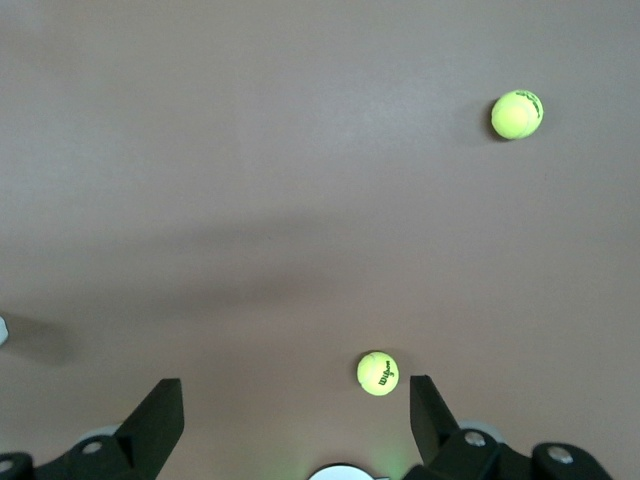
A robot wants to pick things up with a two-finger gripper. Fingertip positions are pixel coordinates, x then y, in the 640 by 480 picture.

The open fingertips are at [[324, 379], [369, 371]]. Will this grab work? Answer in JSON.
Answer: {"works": false, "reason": "finger_hits_object"}

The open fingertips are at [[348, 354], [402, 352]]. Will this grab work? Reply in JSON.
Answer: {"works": false, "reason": "slips"}

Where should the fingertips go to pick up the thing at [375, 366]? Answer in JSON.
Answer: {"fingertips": [[351, 375], [402, 365]]}

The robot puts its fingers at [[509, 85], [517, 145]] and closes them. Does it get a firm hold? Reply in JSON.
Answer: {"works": true}

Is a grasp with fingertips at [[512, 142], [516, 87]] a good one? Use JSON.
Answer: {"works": true}

